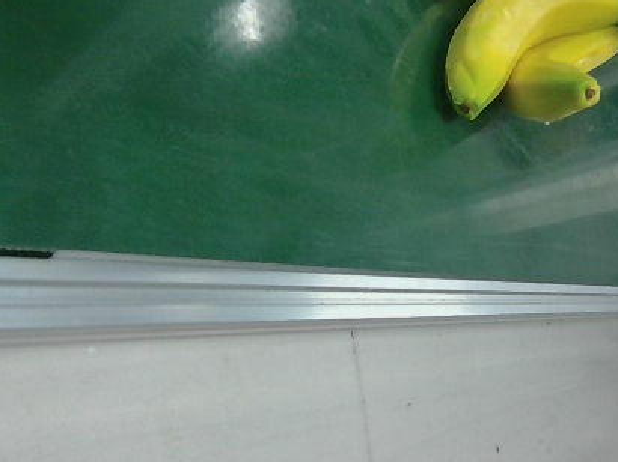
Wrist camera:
1. distance from camera to the surface at (501, 128)? Use meters. Digits only.
0.515
2. Say whether the bananas located at (540, 14) is located less than 0.9 m from the camera that shot this. True or false?
true
3. the surface at (484, 425) further from lens than the surface at (91, 461)
True or false?
true
4. Depth order question: does the surface at (202, 357) come after the surface at (326, 44) going away from the camera? True or false?
true
5. does the camera sit more than 0.3 m from the surface at (483, 349)
True or false?
true
6. Estimate the camera's range to the surface at (169, 411). Use meters. Digits only.
0.422
7. The bananas located at (540, 14) to the surface at (202, 357), how far? Use meters. Digits only.
0.324
